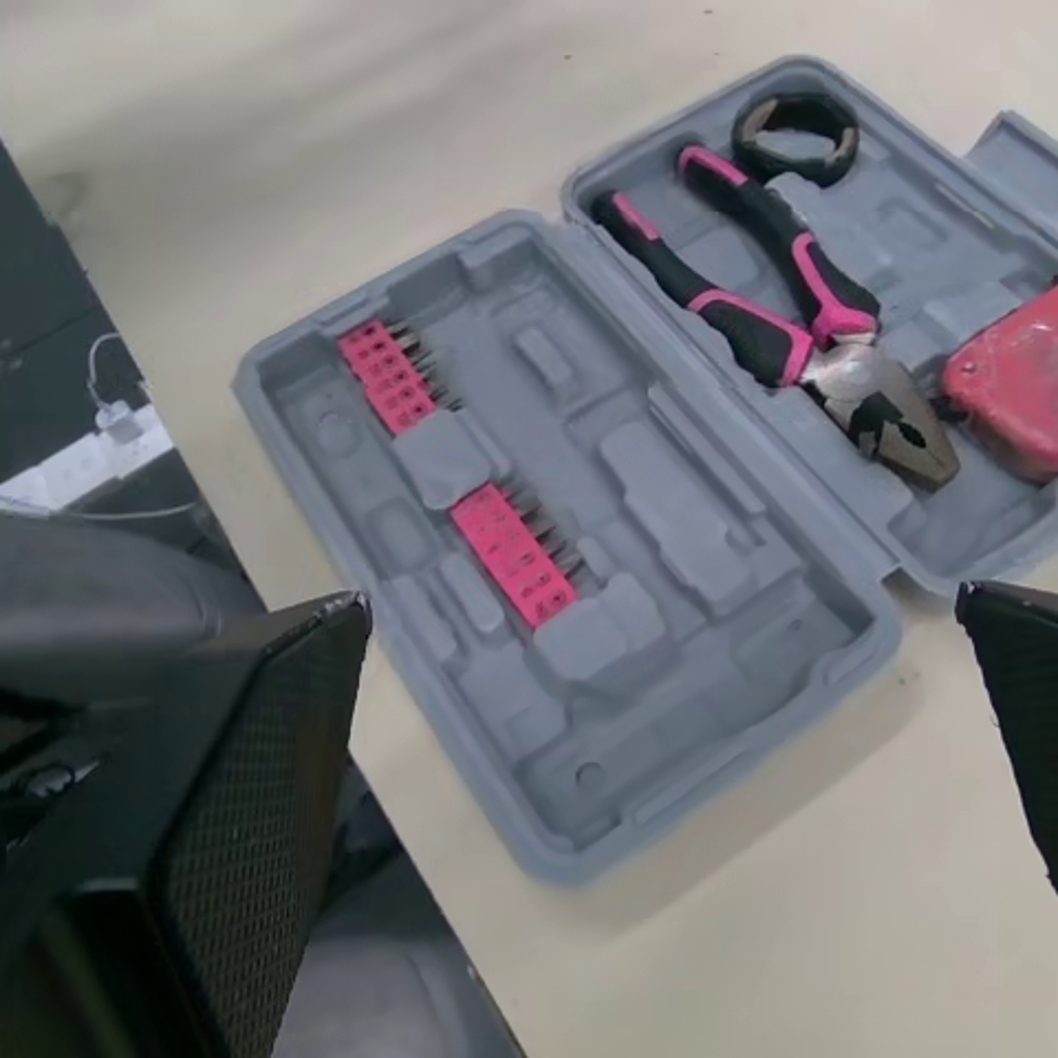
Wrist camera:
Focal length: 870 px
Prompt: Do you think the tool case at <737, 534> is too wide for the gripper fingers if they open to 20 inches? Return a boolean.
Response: false

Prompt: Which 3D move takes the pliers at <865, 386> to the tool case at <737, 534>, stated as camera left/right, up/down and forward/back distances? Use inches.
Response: 1.6 inches to the left, 1.8 inches down and 0.5 inches back

